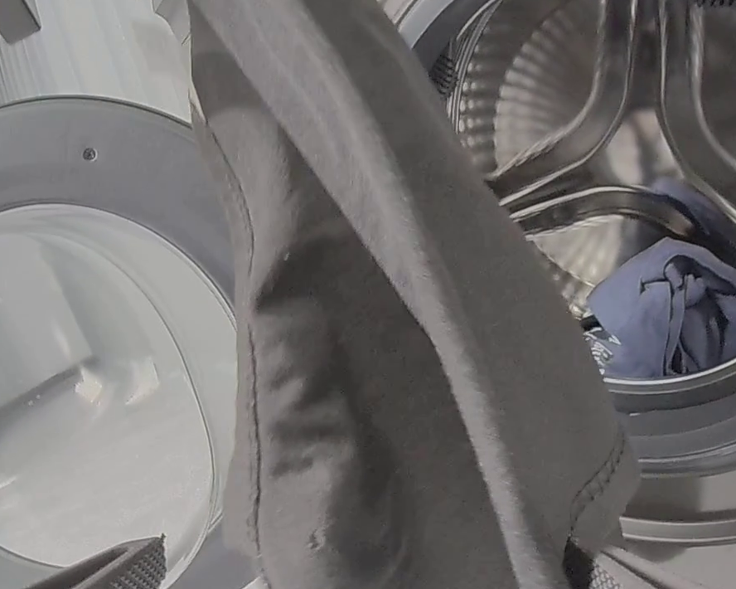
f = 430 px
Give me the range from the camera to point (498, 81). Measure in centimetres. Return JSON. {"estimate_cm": 50.5}
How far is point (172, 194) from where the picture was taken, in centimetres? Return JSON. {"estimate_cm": 28.4}
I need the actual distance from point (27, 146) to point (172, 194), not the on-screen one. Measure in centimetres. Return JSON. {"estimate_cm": 11.2}
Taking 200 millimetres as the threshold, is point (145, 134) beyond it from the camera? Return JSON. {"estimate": true}
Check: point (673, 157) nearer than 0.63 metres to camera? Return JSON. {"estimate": true}
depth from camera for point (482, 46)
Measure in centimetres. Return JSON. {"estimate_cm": 50.2}
